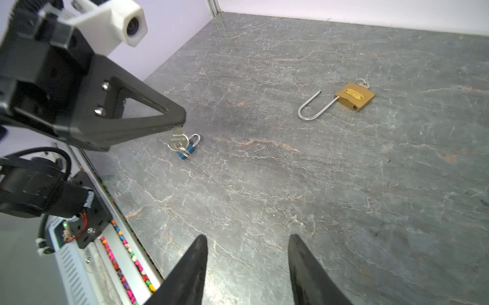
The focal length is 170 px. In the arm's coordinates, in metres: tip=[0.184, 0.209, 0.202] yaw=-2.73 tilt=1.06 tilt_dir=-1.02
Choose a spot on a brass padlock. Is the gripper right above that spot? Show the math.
Brass padlock: at (354, 95)
Where the gripper would land: (278, 257)
Offset right in the picture ≈ 0.178 m
Offset up in the picture ≈ 0.253 m
Picture right, in the arm's axes = (cos(yaw), sin(yaw)) = (cos(-2.73), sin(-2.73)) = (-0.916, -0.400)
Picture up, in the arm's axes = (-sin(yaw), cos(yaw)) = (0.400, -0.916)
Move = offset right × picture right + offset up × picture up = 0.178 × (-0.916, -0.400) + 0.253 × (0.400, -0.916) = (-0.062, -0.303) m
Target = tip + move = (0.184, 0.209) + (-0.062, -0.303) = (0.122, -0.094) m
Distance to move = √((-0.062)² + (-0.303)²) = 0.309 m
Lined up (within 0.02 m)? 0.309 ≥ 0.02, so no
